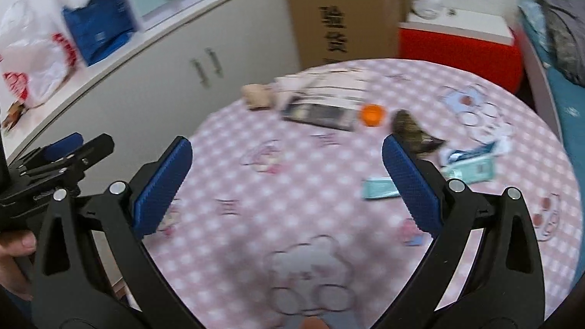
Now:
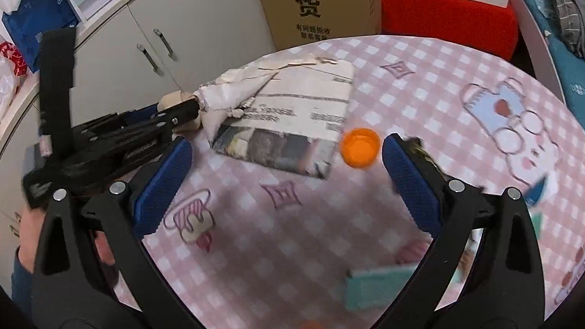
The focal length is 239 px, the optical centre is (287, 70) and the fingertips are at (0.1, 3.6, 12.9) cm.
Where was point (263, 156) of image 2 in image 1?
[314, 118]
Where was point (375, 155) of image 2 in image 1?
[380, 118]
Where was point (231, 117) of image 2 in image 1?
[295, 97]
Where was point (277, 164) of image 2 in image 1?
[323, 122]
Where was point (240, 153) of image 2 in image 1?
[301, 117]
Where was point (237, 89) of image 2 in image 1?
[299, 81]
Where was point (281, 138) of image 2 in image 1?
[326, 108]
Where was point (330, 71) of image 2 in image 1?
[356, 75]
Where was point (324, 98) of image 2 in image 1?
[351, 89]
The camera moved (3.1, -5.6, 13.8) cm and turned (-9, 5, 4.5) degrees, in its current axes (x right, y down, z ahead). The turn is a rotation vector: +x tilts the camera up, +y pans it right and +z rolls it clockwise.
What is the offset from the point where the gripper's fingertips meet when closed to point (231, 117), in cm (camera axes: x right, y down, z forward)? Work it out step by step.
Match in image 1: (295, 97)
Lens distortion: small
With the camera's turn undone = (295, 97) rotated by (9, -5, -4.5) degrees = (275, 59)
Disparity in y = 59 - 117 = -58 px
Pixels from centre = 59 - 70 = -11 px
Depth = (focal length × move down - pixels from centre × move ahead) / disparity = (239 × (-5.6) - (-11) × 13.8) / (-58) = (-1338.4 - (-151.8)) / (-58) = -1186.6 / (-58) = 20.5 cm
Right of the camera ≈ -4.9 cm
Down from the camera ≈ 4.2 cm
Offset = (right, down, depth) - fingertips = (-4.9, 4.2, 20.5) - (0.1, 3.6, 12.9) = (-5.0, 0.6, 7.6) cm
Would the fingertips close on that exact spot? no
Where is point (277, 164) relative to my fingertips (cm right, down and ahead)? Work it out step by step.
Match in image 1: (323, 122)
Lens distortion: small
With the camera's turn undone = (323, 122) rotated by (9, -5, -4.5) degrees = (304, 81)
Disparity in y = 81 - 164 = -83 px
Pixels from centre = 81 - 70 = 11 px
Depth = (focal length × move down - pixels from centre × move ahead) / disparity = (239 × (-5.6) - 11 × 13.8) / (-83) = (-1338.4 - 151.8) / (-83) = -1490.2 / (-83) = 18.0 cm
Right of the camera ≈ -0.8 cm
Down from the camera ≈ 7.5 cm
Offset = (right, down, depth) - fingertips = (-0.8, 7.5, 18.0) - (0.1, 3.6, 12.9) = (-0.9, 3.9, 5.1) cm
Would the fingertips close on that exact spot? no
